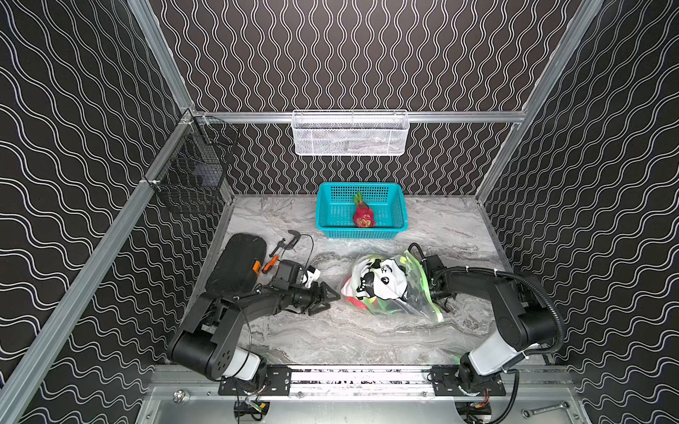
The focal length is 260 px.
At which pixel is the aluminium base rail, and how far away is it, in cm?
(305, 382), 77.2 cm
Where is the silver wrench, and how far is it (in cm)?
(526, 413), 71.0 cm
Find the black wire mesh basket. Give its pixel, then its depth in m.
(197, 158), 1.025 m
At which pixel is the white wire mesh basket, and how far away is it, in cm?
(348, 134), 105.3 cm
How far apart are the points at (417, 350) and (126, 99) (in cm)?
106.8
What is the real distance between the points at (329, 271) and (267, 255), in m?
0.254
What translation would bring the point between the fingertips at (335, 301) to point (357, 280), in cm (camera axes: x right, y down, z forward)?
7.0, -7.6, -2.4
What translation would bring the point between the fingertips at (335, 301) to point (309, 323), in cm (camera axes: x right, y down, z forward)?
-8.4, 7.3, 0.6
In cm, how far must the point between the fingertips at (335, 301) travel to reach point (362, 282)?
13.1
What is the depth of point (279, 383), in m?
0.755
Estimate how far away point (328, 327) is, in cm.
86.1
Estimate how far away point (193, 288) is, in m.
0.989
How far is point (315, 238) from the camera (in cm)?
108.5
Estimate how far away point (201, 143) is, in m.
0.986
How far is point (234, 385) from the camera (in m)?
0.751
